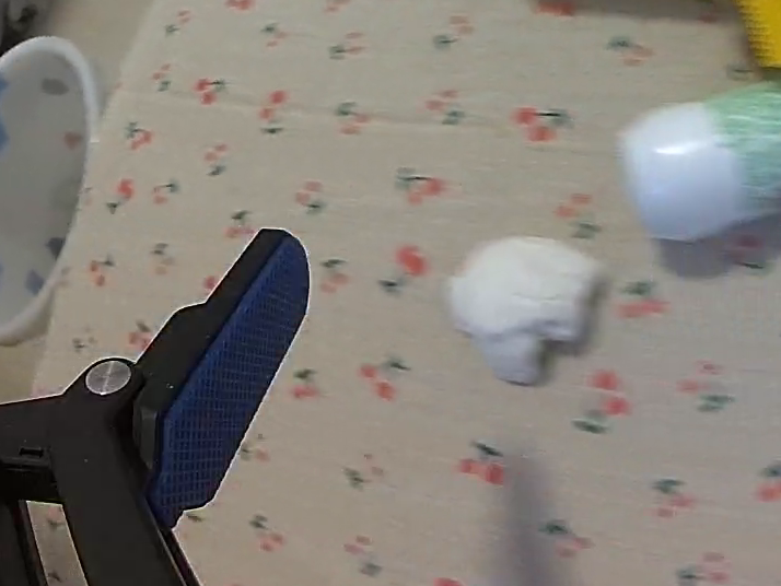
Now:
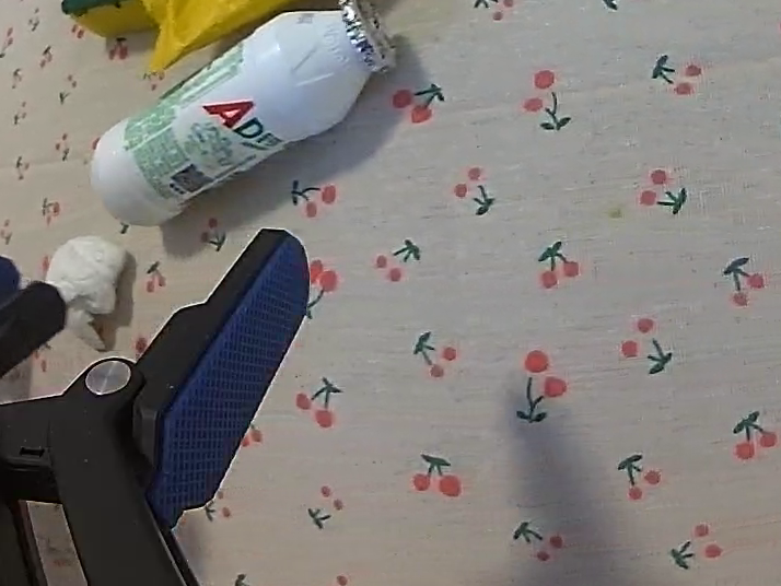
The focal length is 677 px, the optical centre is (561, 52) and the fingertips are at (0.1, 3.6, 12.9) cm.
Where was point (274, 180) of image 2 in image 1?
out of view
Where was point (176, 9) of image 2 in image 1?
out of view
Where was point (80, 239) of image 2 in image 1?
[528, 242]
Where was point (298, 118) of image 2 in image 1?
out of view
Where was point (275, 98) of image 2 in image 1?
out of view
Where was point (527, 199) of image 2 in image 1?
out of view
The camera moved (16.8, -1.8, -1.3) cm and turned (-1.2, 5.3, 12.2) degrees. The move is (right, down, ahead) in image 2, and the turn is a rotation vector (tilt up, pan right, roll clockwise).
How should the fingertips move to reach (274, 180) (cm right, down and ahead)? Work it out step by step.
In image 1: out of view, so can't triangulate
Depth ~ 20.6 cm
Right of the camera ~ -9.5 cm
Down from the camera ~ 4.2 cm
From the fingertips = (right, down, depth) - fingertips = (-9.5, 4.2, 20.6) - (0.1, 3.6, 12.9) = (-9.6, 0.6, 7.7) cm
Would the fingertips close on that exact spot? no
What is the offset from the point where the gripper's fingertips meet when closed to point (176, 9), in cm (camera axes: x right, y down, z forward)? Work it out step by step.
In image 1: out of view, so can't triangulate
Depth ~ 19.6 cm
Right of the camera ~ -12.6 cm
Down from the camera ~ -1.4 cm
From the fingertips = (right, down, depth) - fingertips = (-12.6, -1.4, 19.6) - (0.1, 3.6, 12.9) = (-12.7, -5.0, 6.7) cm
Would the fingertips close on that exact spot? no
